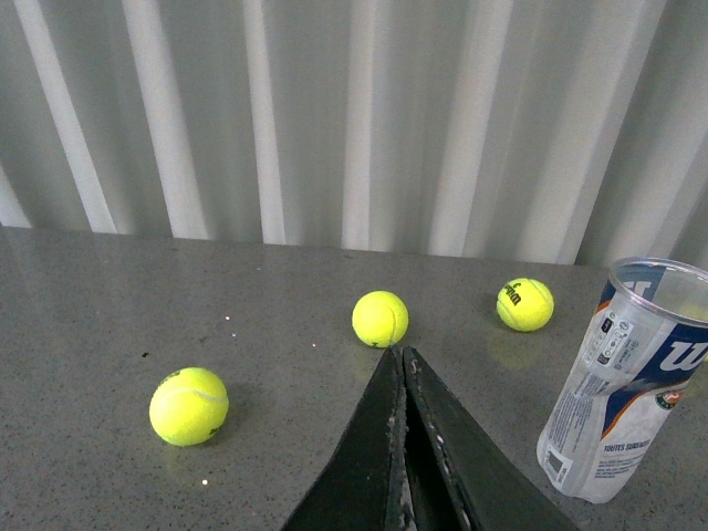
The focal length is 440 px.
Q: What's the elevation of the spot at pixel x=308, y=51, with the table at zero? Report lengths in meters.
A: The spot at pixel x=308, y=51 is 0.301 m above the table.
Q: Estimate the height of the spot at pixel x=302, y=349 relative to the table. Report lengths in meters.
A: Relative to the table, the height of the spot at pixel x=302, y=349 is 0.000 m.
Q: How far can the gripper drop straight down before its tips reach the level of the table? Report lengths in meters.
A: The tool tip's height over the table is 0.280 m.
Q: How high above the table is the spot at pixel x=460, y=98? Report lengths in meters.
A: Measured up from the table, the spot at pixel x=460, y=98 is at 0.254 m.
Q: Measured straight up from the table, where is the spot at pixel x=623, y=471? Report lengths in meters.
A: The spot at pixel x=623, y=471 is 0.045 m above the table.
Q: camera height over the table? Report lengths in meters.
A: The camera is 0.349 m above the table.
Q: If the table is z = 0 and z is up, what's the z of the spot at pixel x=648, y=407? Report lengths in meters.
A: Relative to the table, the height of the spot at pixel x=648, y=407 is 0.114 m.
